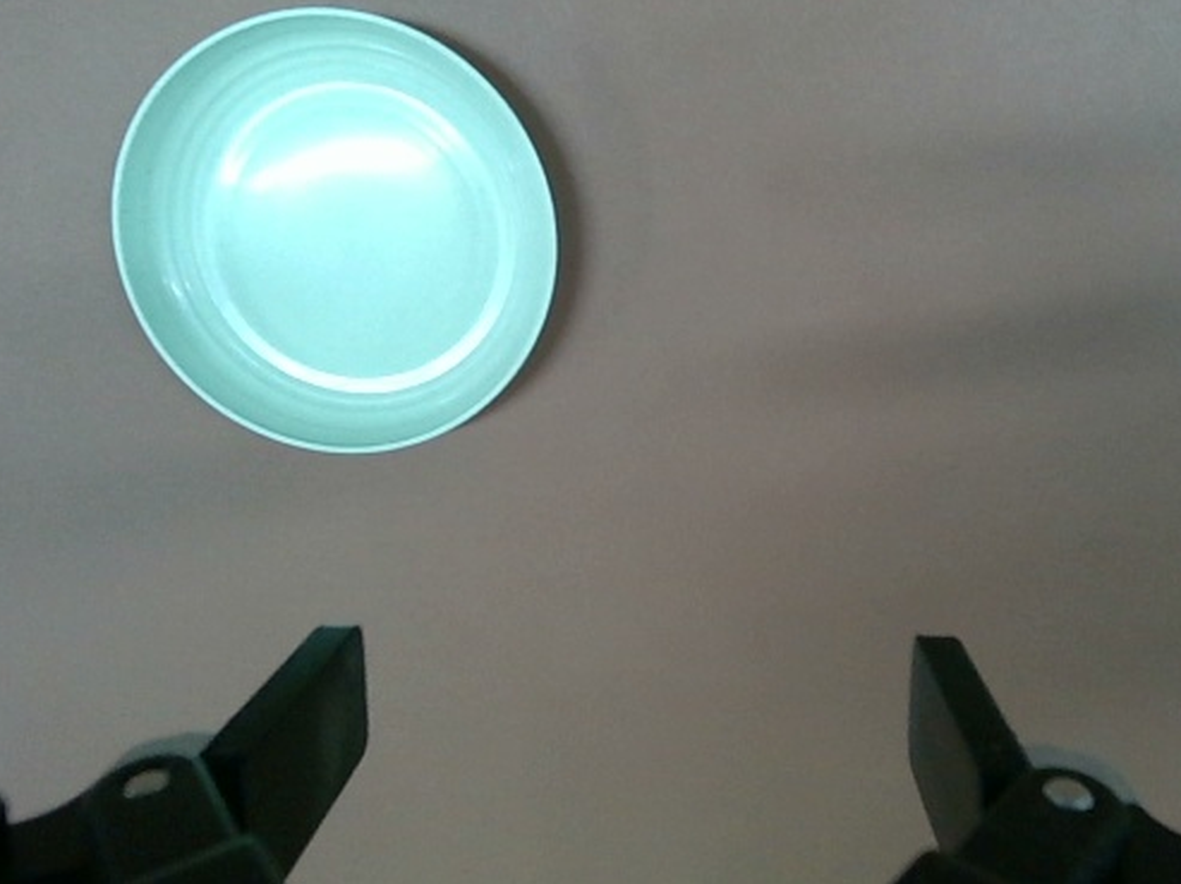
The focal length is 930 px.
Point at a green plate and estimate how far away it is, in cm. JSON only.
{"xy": [336, 221], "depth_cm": 43.3}
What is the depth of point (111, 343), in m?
0.451
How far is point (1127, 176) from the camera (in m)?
0.431
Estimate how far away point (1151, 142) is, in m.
0.428
